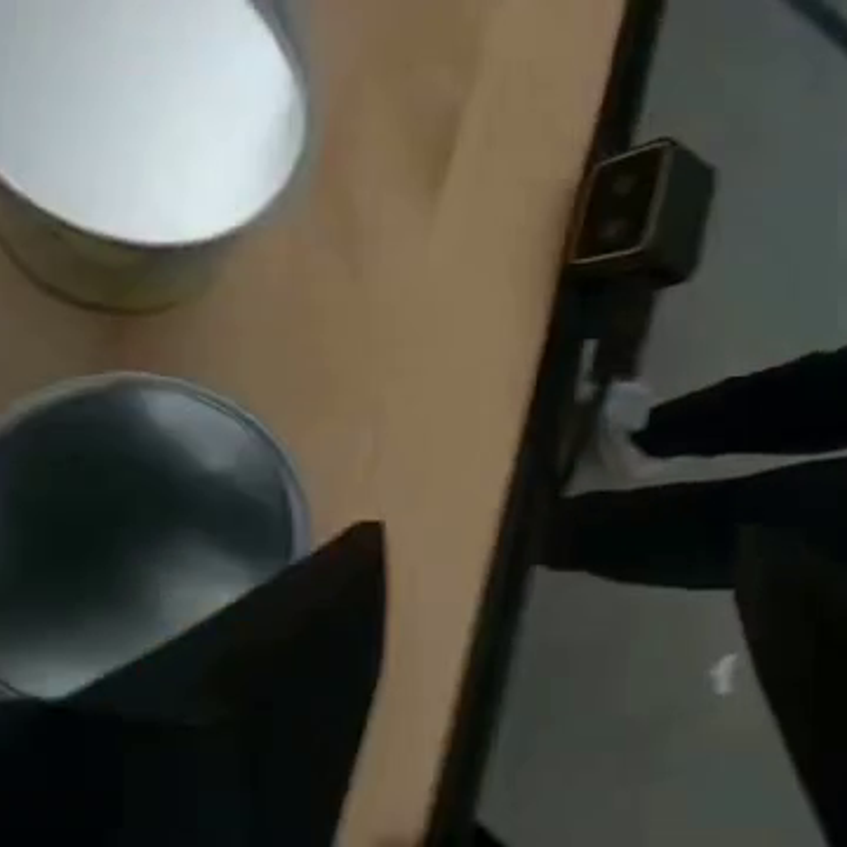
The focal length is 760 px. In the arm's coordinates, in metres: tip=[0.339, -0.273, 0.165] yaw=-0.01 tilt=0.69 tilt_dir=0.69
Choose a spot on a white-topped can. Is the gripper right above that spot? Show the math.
White-topped can: pixel (123, 107)
Spot straight below the gripper: (265, 522)
Offset right in the image ≈ -0.056 m
Offset up in the image ≈ 0.081 m
Image right, in the arm's axes = (cos(yaw), sin(yaw)) = (cos(-0.01), sin(-0.01)) = (1.000, -0.010)
Image up, in the arm's axes = (-sin(yaw), cos(yaw)) = (0.010, 1.000)
Move = offset right × image right + offset up × image up = -0.056 × (1.000, -0.010) + 0.081 × (0.010, 1.000) = (-0.055, 0.082) m
New position = tip + move = (0.339, -0.273) + (-0.055, 0.082) = (0.284, -0.191) m
Length of the move = √((-0.055)² + 0.082²) = 0.099 m
Lined up (within 0.02 m)? 0.099 ≥ 0.02, so no
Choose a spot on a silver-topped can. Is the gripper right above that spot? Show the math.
Silver-topped can: pixel (99, 530)
Spot straight below the gripper: (265, 522)
Offset right in the image ≈ -0.056 m
Offset up in the image ≈ 0.002 m
Image right, in the arm's axes = (cos(yaw), sin(yaw)) = (cos(-0.01), sin(-0.01)) = (1.000, -0.010)
Image up, in the arm's axes = (-sin(yaw), cos(yaw)) = (0.010, 1.000)
Move = offset right × image right + offset up × image up = -0.056 × (1.000, -0.010) + 0.002 × (0.010, 1.000) = (-0.056, 0.003) m
New position = tip + move = (0.339, -0.273) + (-0.056, 0.003) = (0.283, -0.270) m
Length of the move = √((-0.056)² + 0.003²) = 0.056 m
Lined up (within 0.02 m)? 0.056 ≥ 0.02, so no
